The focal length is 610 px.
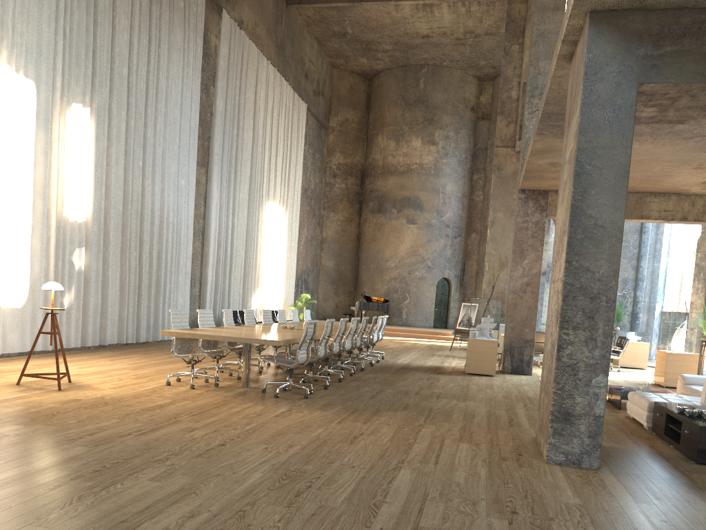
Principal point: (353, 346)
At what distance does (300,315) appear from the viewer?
73.9 feet

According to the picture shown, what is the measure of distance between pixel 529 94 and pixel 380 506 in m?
11.1

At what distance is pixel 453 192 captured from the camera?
2665 centimetres

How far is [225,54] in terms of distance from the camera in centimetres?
1622

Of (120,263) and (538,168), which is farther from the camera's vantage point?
(120,263)

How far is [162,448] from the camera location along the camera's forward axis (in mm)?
4937

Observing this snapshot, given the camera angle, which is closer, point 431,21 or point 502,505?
point 502,505

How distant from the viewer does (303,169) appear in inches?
947

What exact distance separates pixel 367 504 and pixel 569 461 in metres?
2.26

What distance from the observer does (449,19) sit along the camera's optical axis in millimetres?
21706

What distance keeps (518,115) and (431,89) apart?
8037mm

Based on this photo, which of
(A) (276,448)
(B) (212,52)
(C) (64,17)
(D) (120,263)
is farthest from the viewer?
(B) (212,52)

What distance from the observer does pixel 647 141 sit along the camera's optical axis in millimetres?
8590

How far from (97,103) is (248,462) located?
9.31 meters

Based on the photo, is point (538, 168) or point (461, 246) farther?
point (461, 246)

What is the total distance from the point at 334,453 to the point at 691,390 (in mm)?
6582

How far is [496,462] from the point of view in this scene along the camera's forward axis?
17.3 feet

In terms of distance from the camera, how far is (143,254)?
43.0 ft

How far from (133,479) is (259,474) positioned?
0.87 metres

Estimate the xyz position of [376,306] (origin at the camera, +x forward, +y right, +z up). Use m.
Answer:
(25.50, 1.00, 1.72)

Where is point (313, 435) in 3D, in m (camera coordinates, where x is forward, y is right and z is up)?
(5.82, -0.38, -0.85)

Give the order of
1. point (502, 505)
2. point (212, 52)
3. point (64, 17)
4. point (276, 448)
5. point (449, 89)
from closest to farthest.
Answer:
1. point (502, 505)
2. point (276, 448)
3. point (64, 17)
4. point (212, 52)
5. point (449, 89)

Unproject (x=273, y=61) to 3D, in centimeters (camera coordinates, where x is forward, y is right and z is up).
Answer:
(2004, -263, 942)
